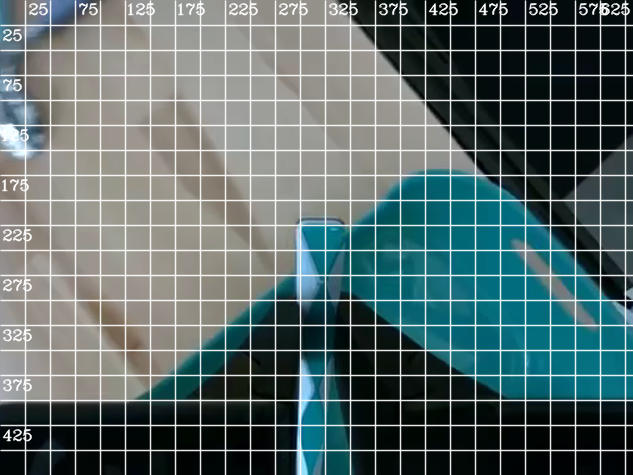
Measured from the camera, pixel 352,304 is 99mm away.
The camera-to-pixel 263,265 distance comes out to 234mm.
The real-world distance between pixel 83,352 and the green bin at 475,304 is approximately 221mm.
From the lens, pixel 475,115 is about 227mm away.
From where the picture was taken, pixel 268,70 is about 233mm away.
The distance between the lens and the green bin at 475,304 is 227mm.
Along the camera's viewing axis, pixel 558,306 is 218mm out.
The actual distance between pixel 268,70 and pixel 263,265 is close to 107mm.
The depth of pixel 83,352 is 238mm.
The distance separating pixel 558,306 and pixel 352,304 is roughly 163mm.
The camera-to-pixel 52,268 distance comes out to 238mm.
